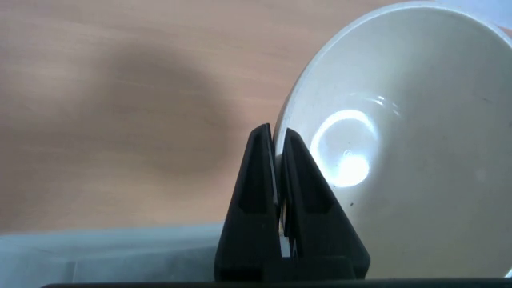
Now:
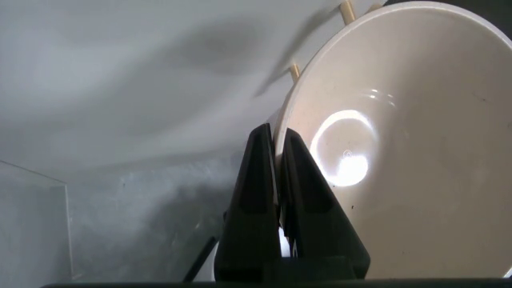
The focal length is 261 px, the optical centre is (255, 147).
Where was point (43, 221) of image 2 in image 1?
out of view
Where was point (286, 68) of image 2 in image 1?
hidden
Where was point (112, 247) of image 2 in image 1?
out of view
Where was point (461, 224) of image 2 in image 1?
out of view
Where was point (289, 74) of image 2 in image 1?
hidden
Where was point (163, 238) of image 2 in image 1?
out of view
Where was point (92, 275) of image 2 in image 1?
out of view
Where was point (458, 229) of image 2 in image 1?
out of view
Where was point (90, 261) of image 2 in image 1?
out of view
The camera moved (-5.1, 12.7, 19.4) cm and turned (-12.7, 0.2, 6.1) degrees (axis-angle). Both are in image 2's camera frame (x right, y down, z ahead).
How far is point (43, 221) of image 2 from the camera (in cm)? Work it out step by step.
Match in image 1: out of view, so can't triangulate
Depth by eye ≈ 53.3 cm
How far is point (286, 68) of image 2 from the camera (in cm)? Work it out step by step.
Match in image 1: hidden, so can't triangulate
Depth by eye ≈ 29.6 cm
